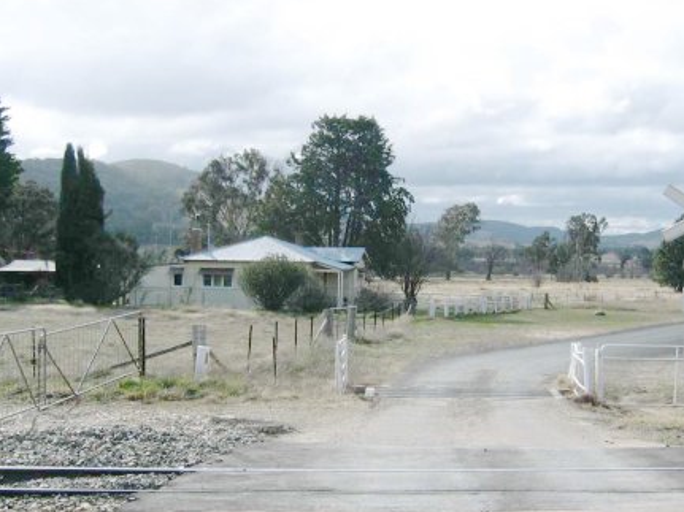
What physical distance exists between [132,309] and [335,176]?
99.7 ft

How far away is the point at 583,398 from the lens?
18.5m

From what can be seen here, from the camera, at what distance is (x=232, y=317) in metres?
43.3

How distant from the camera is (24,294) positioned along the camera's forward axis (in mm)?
61164

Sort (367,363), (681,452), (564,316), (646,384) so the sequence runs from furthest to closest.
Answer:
1. (564,316)
2. (367,363)
3. (646,384)
4. (681,452)

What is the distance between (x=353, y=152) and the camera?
7639 centimetres

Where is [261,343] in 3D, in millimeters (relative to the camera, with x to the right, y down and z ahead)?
(-2554, 2772, 30748)

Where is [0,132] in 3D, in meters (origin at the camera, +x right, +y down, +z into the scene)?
(-23.61, -8.56, 68.84)

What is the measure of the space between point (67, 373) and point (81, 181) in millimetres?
42432

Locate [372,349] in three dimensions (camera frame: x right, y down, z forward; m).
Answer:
(0.99, 3.06, 31.43)

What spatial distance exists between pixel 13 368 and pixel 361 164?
5530cm

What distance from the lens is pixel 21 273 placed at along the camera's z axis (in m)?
75.3

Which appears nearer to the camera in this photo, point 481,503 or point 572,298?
point 481,503

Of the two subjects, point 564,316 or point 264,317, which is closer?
point 264,317

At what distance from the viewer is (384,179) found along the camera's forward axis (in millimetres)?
76684

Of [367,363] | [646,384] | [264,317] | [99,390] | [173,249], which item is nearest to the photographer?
[99,390]

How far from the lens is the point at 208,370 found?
2031cm

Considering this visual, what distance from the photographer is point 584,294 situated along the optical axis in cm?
7565

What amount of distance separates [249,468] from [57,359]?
13.7 meters

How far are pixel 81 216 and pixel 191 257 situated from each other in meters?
9.17

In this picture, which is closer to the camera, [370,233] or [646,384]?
[646,384]

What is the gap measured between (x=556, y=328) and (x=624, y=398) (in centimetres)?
2482

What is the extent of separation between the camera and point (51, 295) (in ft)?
199
